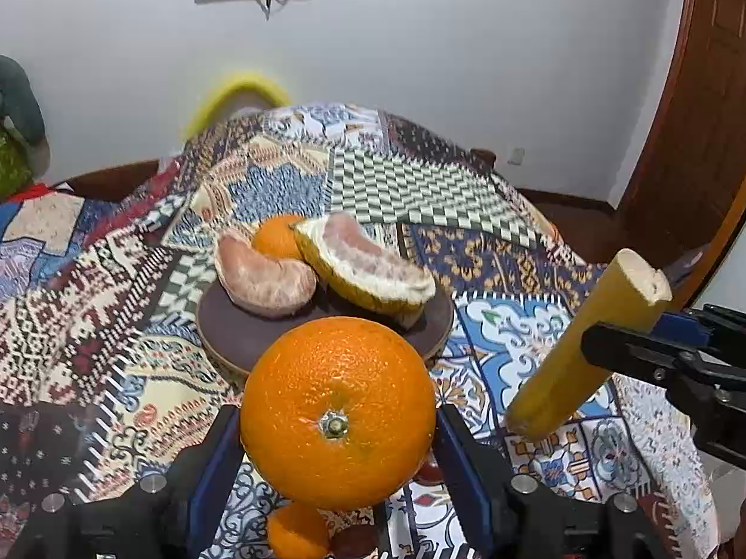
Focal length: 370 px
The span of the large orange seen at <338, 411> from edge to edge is 5.7 centimetres.
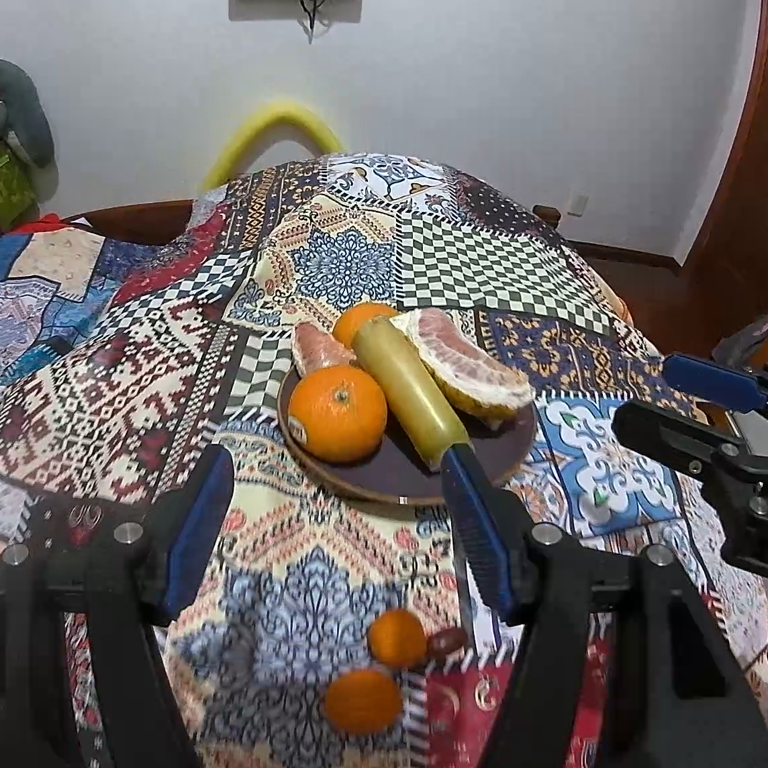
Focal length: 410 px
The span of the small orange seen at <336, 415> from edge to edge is 6.1 centimetres.
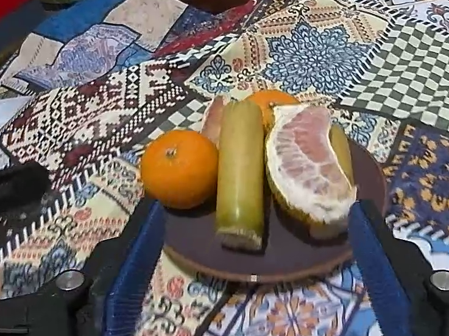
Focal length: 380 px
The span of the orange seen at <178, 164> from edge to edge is 5.9 centimetres.
